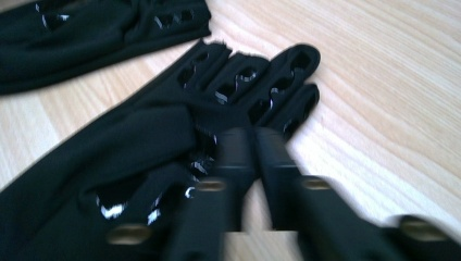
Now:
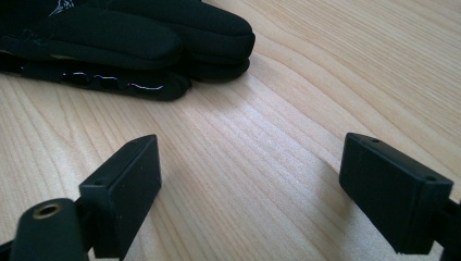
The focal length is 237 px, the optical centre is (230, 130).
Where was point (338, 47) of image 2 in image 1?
[299, 36]
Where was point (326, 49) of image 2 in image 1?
[290, 38]
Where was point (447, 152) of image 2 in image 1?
[365, 107]
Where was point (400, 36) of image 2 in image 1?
[348, 27]
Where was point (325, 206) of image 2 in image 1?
hidden
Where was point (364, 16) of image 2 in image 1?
[323, 13]
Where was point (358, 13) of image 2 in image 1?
[318, 11]
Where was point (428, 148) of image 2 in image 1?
[353, 104]
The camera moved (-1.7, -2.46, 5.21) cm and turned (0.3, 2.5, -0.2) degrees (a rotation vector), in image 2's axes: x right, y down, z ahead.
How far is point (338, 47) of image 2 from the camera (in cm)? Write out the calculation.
In image 1: (299, 36)
Lens distortion: small
Corrected for the turn = (299, 36) rotated by (-0.3, -2.5, 0.2) degrees = (288, 39)
Disparity in x = 288 - 338 = -50 px
Pixels from centre = 288 - 230 = 58 px
Depth = (focal length · move right - pixels from centre · move ahead) / disparity = (237 · (-1.7) - 58 · 5.21) / (-50) = (-402.9 - 302.18) / (-50) = -705.08 / (-50) = 14.1 cm
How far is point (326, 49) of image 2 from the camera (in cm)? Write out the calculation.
In image 1: (290, 38)
Lens distortion: small
Corrected for the turn = (290, 38) rotated by (-0.3, -2.5, 0.2) degrees = (279, 41)
Disparity in x = 279 - 326 = -47 px
Pixels from centre = 279 - 230 = 49 px
Depth = (focal length · move right - pixels from centre · move ahead) / disparity = (237 · (-1.7) - 49 · 5.21) / (-47) = (-402.9 - 255.29) / (-47) = -658.19 / (-47) = 14.0 cm
